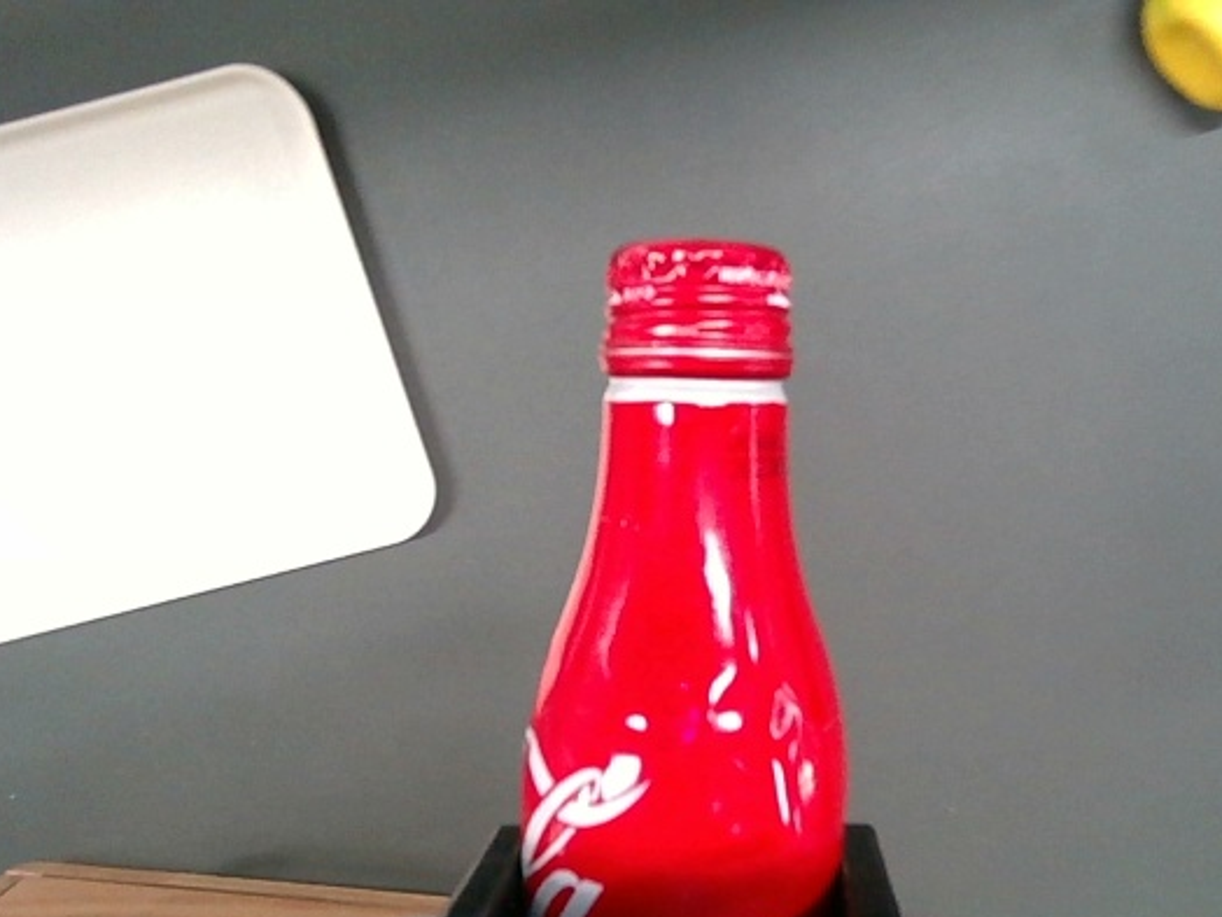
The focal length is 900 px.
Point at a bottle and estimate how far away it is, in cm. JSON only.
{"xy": [684, 792], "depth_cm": 12.1}
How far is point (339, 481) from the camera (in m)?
0.532
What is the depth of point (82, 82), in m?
0.474
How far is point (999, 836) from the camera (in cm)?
61.0
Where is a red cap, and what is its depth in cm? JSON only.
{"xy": [700, 309], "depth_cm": 12.0}
